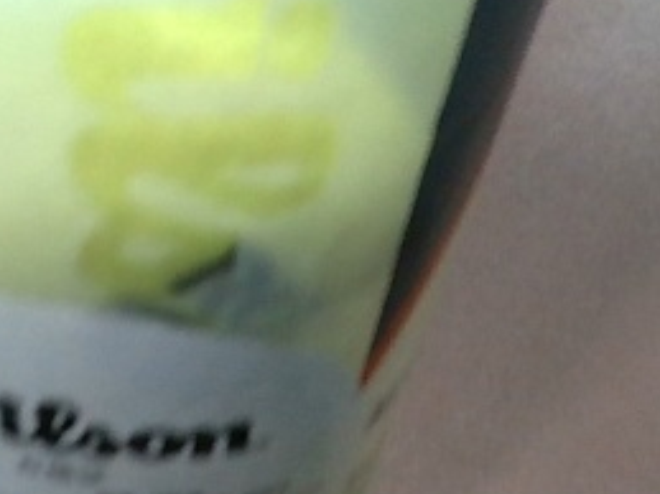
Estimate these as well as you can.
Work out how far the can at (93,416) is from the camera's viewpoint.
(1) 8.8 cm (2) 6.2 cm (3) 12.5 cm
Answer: (1)
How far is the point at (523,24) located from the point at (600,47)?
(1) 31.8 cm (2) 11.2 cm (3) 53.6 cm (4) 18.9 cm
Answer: (4)
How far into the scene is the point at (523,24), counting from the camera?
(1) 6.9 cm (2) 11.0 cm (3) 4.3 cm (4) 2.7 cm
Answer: (2)
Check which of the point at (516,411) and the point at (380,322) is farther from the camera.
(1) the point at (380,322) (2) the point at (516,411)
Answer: (2)
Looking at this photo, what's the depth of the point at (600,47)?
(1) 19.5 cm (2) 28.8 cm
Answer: (2)
